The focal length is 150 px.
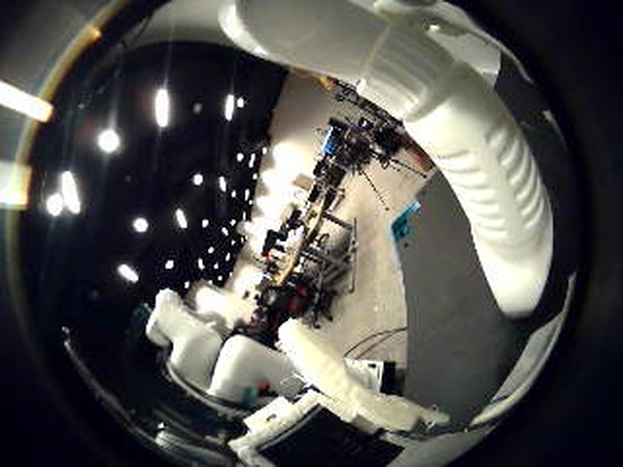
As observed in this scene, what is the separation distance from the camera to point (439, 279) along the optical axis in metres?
0.17

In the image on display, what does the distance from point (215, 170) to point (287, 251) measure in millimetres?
4124

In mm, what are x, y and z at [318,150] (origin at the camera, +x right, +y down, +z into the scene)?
(308, -3088, 5266)

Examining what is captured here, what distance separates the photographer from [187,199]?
3.39 meters

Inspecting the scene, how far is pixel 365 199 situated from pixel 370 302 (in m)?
1.90

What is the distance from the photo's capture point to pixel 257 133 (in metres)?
4.93

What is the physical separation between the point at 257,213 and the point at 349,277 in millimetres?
6896

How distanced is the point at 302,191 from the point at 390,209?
4.96m

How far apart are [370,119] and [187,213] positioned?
19.807ft

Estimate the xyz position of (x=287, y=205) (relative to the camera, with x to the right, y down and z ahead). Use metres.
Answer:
(-1.055, -1.174, 6.663)

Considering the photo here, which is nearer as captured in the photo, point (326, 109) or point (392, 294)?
point (392, 294)

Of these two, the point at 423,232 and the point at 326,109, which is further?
the point at 326,109

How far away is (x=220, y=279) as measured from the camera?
23.429ft

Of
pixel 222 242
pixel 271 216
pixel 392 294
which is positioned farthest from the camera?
pixel 271 216

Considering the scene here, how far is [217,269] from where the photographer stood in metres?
6.68

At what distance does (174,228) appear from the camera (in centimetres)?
326.9

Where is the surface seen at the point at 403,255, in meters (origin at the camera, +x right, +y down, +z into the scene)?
(0.194, 0.052, 0.273)

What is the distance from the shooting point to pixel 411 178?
153.9 cm

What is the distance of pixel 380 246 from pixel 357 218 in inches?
41.18

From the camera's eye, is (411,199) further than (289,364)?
Yes

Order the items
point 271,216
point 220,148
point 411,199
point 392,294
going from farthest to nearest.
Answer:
point 271,216 → point 220,148 → point 411,199 → point 392,294

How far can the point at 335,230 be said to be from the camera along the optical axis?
3340mm

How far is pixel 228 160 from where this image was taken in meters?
4.35
